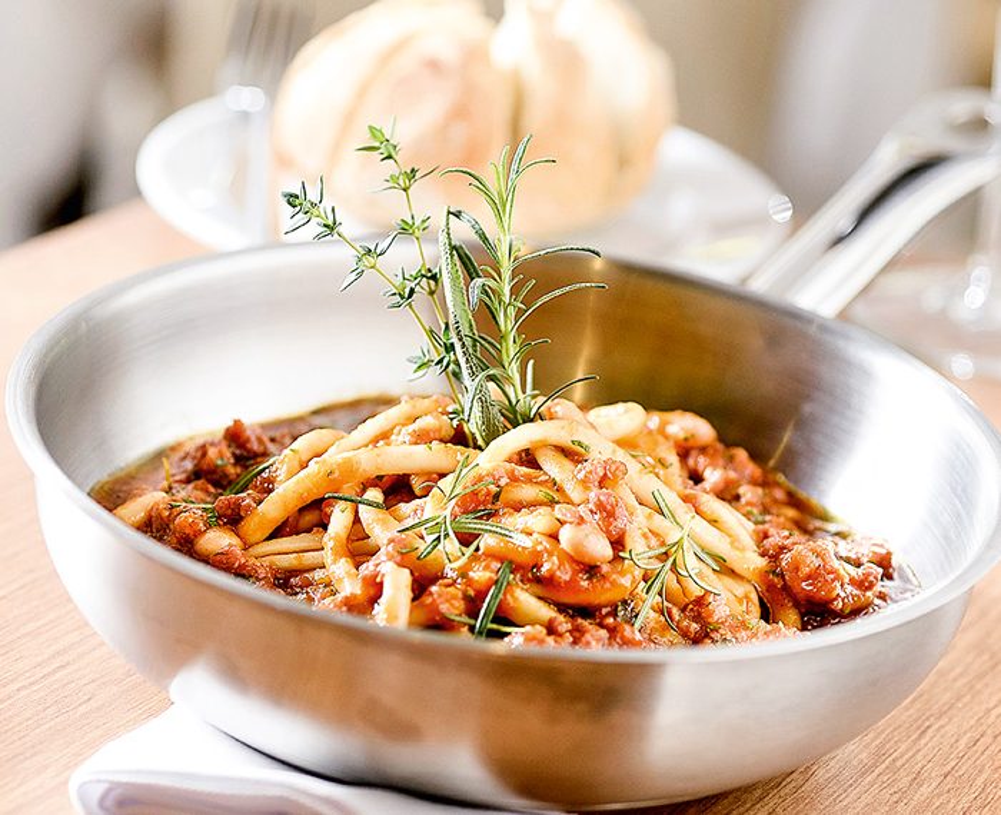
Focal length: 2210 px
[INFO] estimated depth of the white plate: 69.1cm
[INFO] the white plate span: 20.3cm
